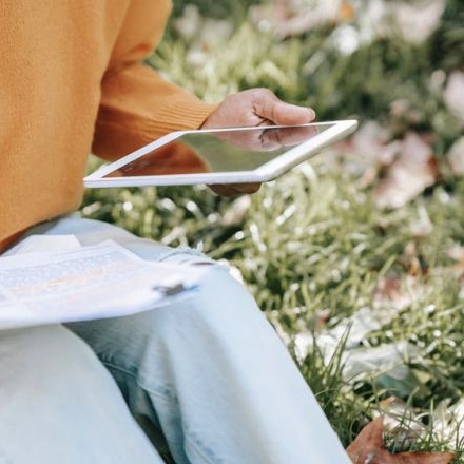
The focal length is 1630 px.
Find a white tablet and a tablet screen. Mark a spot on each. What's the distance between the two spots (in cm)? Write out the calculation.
White tablet: at (220, 156), depth ~ 161.8 cm
Tablet screen: at (219, 150), depth ~ 165.1 cm
Difference across the image ~ 0.8 cm
Depth difference = 165.1 - 161.8 = 3.3 cm
Total distance = sqrt(difference across the image**2 + depth difference**2) = sqrt(0.8**2 + 3.3**2) = 3.4 cm
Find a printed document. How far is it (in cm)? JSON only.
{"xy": [41, 288], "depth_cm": 143.8}
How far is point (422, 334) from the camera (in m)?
2.02
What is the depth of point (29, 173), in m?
1.74
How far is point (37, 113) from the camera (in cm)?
171.9
